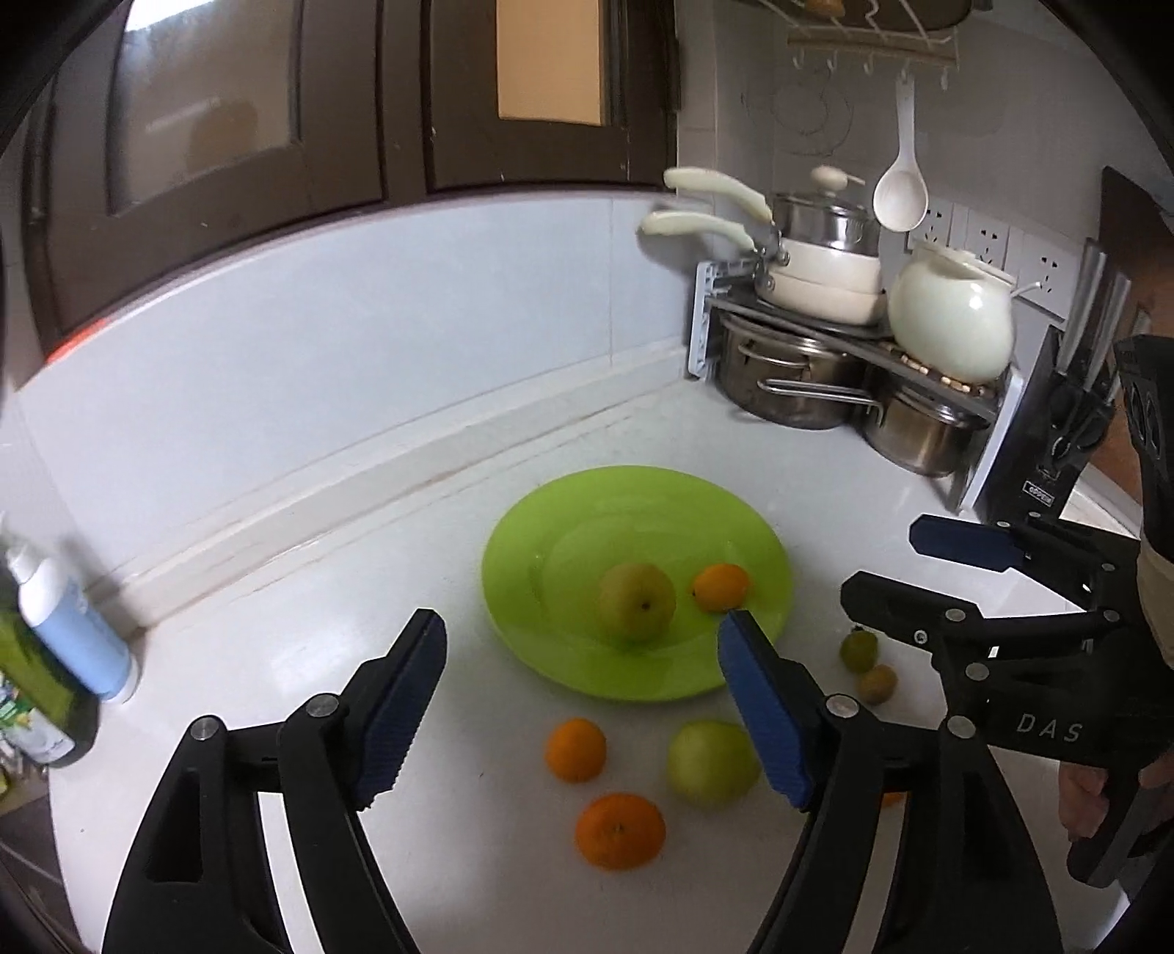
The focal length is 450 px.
- Would a computed width ratio of the green plate at 573,661 over the yellow-green pear below one be a mistake?
- Yes
- In a depth map from this camera where larger values mean farther, would the green apple have a smaller value than the small orange at 721,588?
- Yes
- Which statement about distance from the camera is true: the small orange at 721,588 is nearer or the green apple is nearer?
- The green apple is nearer
